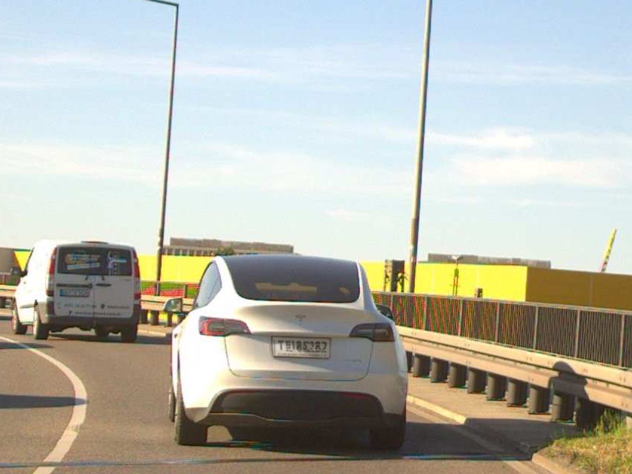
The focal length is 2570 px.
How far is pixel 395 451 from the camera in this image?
2134cm

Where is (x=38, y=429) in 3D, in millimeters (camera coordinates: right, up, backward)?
(-2450, -1686, -22738)

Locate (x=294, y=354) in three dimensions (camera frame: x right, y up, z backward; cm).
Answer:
(-16, -92, -2027)

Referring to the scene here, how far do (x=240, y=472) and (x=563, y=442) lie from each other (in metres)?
3.58

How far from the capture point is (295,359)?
2026 cm

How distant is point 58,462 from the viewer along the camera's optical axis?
767 inches

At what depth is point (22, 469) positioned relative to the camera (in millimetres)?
18622

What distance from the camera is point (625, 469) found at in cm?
1781

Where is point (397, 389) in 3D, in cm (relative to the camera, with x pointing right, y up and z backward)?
(65, -120, -2041)

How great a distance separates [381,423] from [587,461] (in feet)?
5.79

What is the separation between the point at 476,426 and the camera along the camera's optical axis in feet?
82.9

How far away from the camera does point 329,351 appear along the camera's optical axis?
66.5 ft

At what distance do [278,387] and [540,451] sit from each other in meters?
2.84

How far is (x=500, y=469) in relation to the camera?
65.2 feet

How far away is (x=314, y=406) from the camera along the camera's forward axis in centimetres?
2023

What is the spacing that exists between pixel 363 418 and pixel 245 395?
97cm
